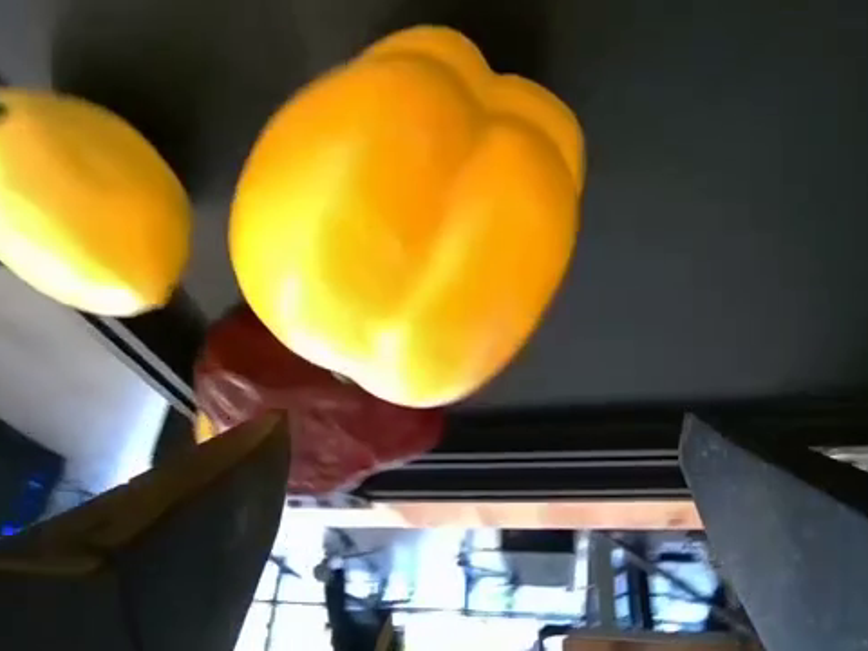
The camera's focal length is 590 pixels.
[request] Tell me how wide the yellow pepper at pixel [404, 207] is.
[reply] About 6.7cm.
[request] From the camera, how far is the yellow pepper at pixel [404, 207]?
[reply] About 10.8cm.
